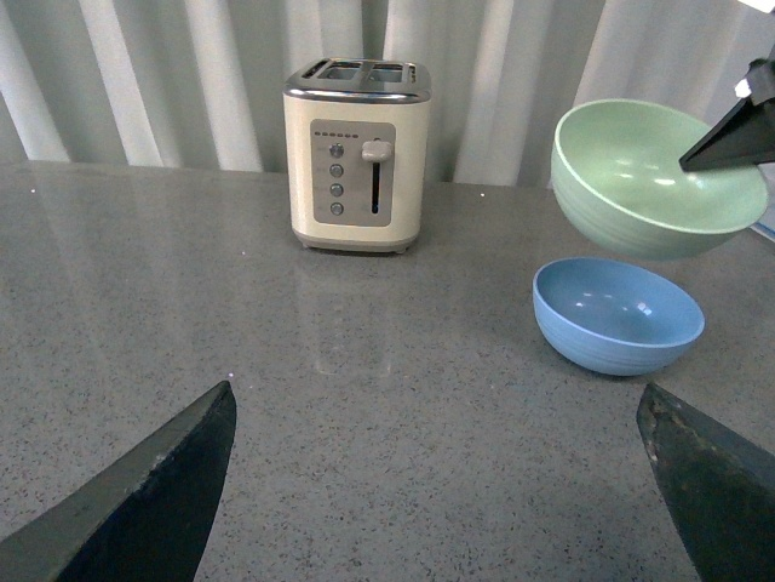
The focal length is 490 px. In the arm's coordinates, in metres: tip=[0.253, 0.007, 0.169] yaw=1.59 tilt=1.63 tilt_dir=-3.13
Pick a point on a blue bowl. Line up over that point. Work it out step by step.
Blue bowl: at (612, 315)
Spot straight below the gripper: below the picture
Error right in the picture ≈ 0.209 m
Error up in the picture ≈ 0.314 m
Picture right, in the arm's axes = (cos(yaw), sin(yaw)) = (cos(1.59), sin(1.59)) = (-0.019, 1.000)
Picture up, in the arm's axes = (-sin(yaw), cos(yaw)) = (-1.000, -0.019)
Move = error right × picture right + error up × picture up = 0.209 × (-0.019, 1.000) + 0.314 × (-1.000, -0.019) = (-0.318, 0.203) m
New position = tip + move = (0.253, 0.007) + (-0.318, 0.203) = (-0.065, 0.210) m
Distance to move = √((-0.318)² + 0.203²) = 0.377 m
Lined up before the move (within 0.02 m)? 0.377 ≥ 0.02, so no
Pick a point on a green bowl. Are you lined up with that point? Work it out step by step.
Green bowl: at (623, 188)
Spot straight below the gripper: below the picture
Error right in the picture ≈ 0.182 m
Error up in the picture ≈ 0.300 m
Picture right, in the arm's axes = (cos(yaw), sin(yaw)) = (cos(1.59), sin(1.59)) = (-0.019, 1.000)
Picture up, in the arm's axes = (-sin(yaw), cos(yaw)) = (-1.000, -0.019)
Move = error right × picture right + error up × picture up = 0.182 × (-0.019, 1.000) + 0.300 × (-1.000, -0.019) = (-0.303, 0.176) m
New position = tip + move = (0.253, 0.007) + (-0.303, 0.176) = (-0.050, 0.183) m
Distance to move = √((-0.303)² + 0.176²) = 0.350 m
Lined up (within 0.02 m)? 0.350 ≥ 0.02, so no
